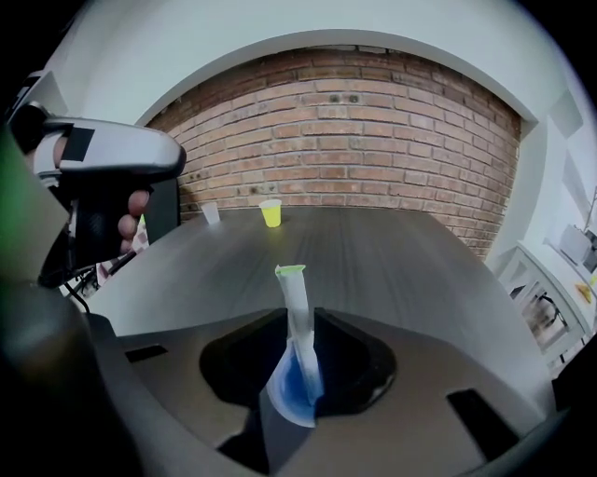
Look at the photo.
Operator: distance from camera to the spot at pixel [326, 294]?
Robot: 23.1 cm
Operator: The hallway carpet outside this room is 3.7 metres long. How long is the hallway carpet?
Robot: 3.7 metres
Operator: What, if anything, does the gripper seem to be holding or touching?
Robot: The gripper does not appear to be holding or touching any object.
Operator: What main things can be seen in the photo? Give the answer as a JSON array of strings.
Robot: ["brick wall", "dark table", "yellow cup", "white cup", "hand", "grey and black handheld device", "pale upright strip with a green tip", "white furniture"]
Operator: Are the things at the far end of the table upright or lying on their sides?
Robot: Upright
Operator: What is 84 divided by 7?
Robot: 12
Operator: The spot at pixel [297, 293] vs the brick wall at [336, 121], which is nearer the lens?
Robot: the spot at pixel [297, 293]
